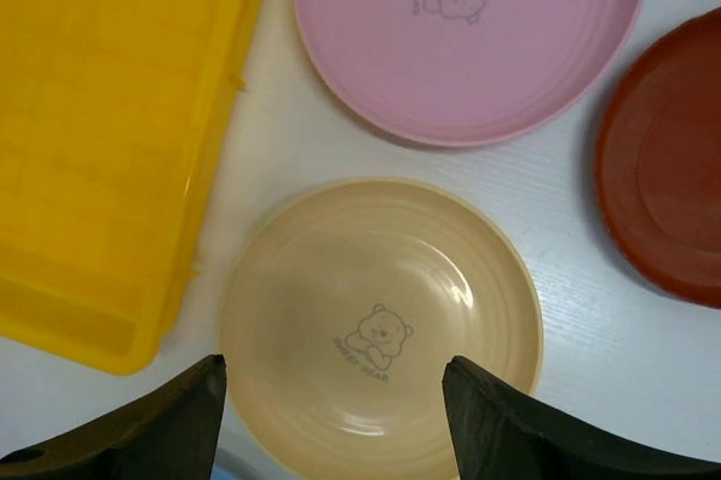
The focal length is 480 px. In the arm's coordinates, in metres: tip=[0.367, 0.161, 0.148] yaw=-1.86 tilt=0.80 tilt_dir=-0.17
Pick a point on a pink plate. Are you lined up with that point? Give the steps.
Pink plate: pixel (450, 73)
Spot straight below the gripper: (365, 312)
Error right in the image ≈ 0.054 m
Error up in the image ≈ 0.149 m
Image right, in the arm's axes = (cos(yaw), sin(yaw)) = (cos(-1.86), sin(-1.86)) = (-0.285, -0.958)
Image up, in the arm's axes = (-sin(yaw), cos(yaw)) = (0.958, -0.285)
Move = error right × image right + error up × image up = 0.054 × (-0.285, -0.958) + 0.149 × (0.958, -0.285) = (0.127, -0.094) m
Target = tip + move = (0.367, 0.161) + (0.127, -0.094) = (0.494, 0.067) m
Distance to move = √(0.127² + (-0.094)²) = 0.158 m
Lined up (within 0.02 m)? 0.158 ≥ 0.02, so no
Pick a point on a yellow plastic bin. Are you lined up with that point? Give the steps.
Yellow plastic bin: pixel (90, 105)
Spot straight below the gripper: (365, 312)
Error right in the image ≈ -0.184 m
Error up in the image ≈ 0.139 m
Image right, in the arm's axes = (cos(yaw), sin(yaw)) = (cos(-1.86), sin(-1.86)) = (-0.285, -0.958)
Image up, in the arm's axes = (-sin(yaw), cos(yaw)) = (0.958, -0.285)
Move = error right × image right + error up × image up = -0.184 × (-0.285, -0.958) + 0.139 × (0.958, -0.285) = (0.186, 0.137) m
Target = tip + move = (0.367, 0.161) + (0.186, 0.137) = (0.553, 0.298) m
Distance to move = √(0.186² + 0.137²) = 0.231 m
Lined up (within 0.02 m)? 0.231 ≥ 0.02, so no
